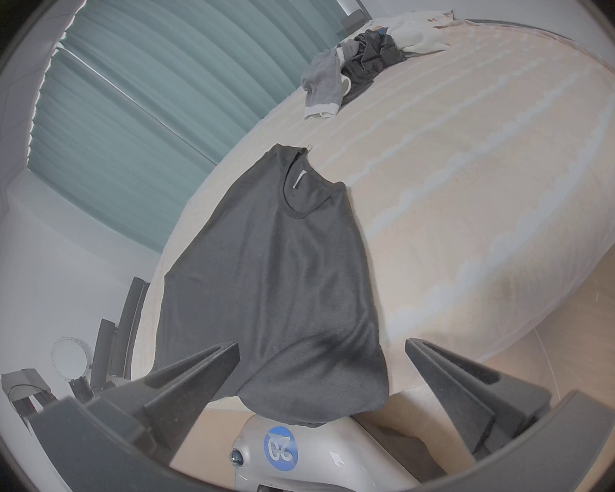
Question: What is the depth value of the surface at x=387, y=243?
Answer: 13.4 centimeters

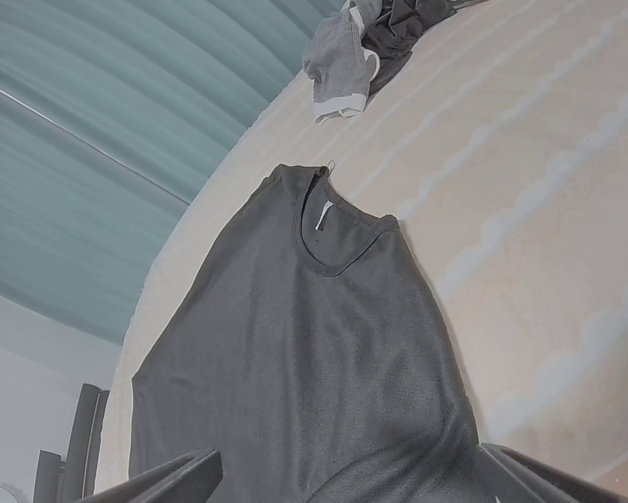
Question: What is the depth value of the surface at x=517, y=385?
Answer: 9.3 centimeters

